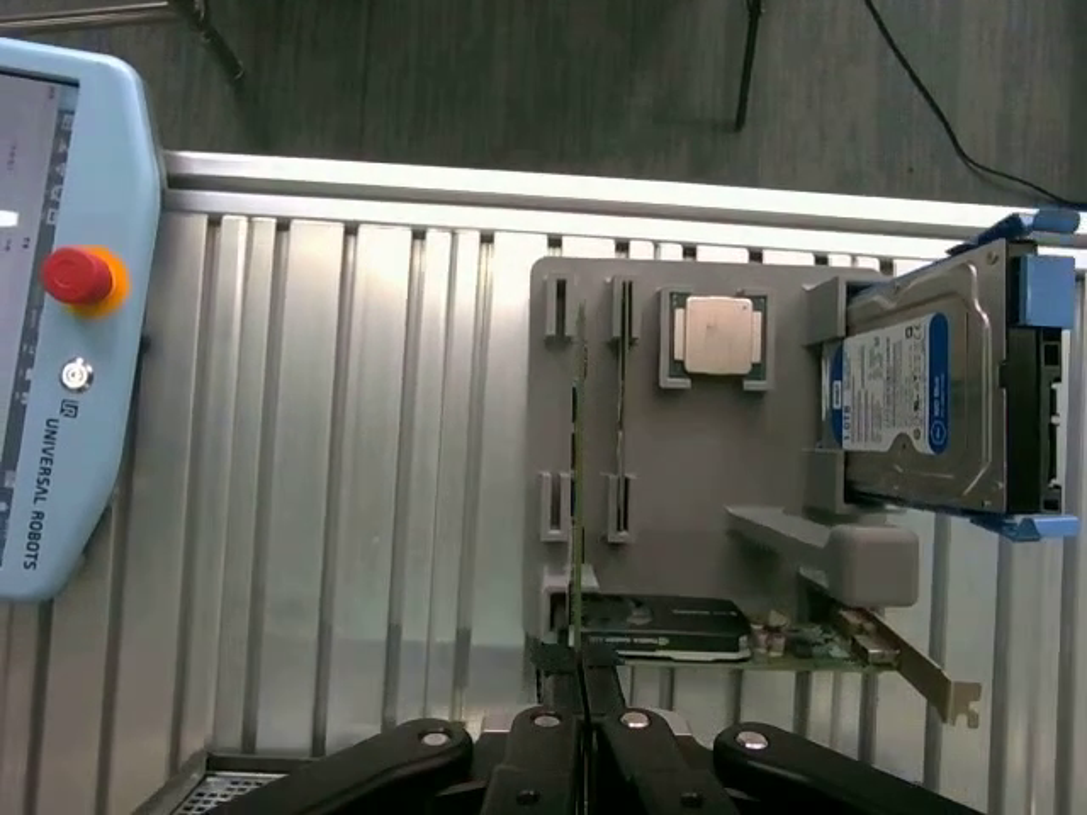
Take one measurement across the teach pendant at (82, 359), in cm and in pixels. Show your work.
Real span ≈ 26.9 cm
Edges: (82, 51), (82, 554)
Span in pixels = 554 - 51 = 503 px
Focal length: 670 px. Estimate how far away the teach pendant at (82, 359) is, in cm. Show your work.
Distance = focal length * real span / span in pixels = 670 * 26.9 / 503 = 35.8 cm
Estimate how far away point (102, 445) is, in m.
0.348
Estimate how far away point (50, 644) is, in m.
0.373
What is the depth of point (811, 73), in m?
1.283
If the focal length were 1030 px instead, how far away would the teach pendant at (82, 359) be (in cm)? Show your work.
Distance = focal length * real span / span in pixels = 1030 * 26.9 / 503 = 55.1 cm
